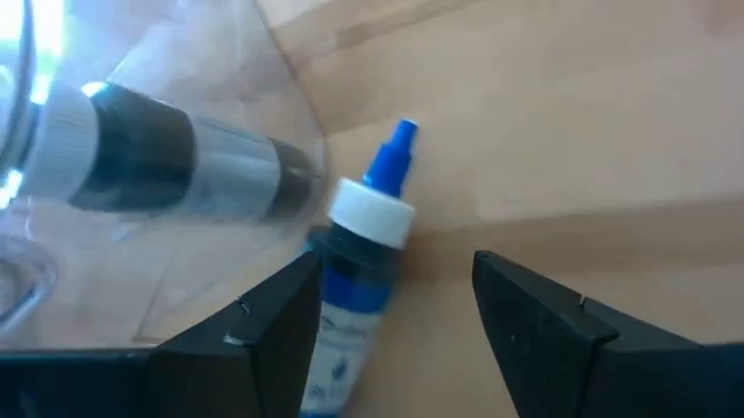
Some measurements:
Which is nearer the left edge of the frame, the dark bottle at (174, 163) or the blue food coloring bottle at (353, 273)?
the dark bottle

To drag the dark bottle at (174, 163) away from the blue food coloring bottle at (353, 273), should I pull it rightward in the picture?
no

